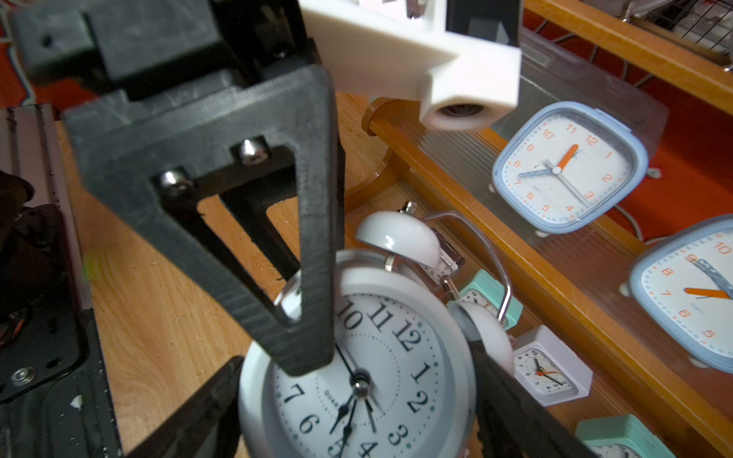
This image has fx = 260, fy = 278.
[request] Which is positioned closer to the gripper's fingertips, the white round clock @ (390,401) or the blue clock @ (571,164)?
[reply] The white round clock
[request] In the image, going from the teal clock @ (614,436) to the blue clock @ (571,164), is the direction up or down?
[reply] Up
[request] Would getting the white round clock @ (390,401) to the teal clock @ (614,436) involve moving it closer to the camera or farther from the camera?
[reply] Farther
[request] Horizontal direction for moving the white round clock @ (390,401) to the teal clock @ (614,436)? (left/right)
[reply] Right
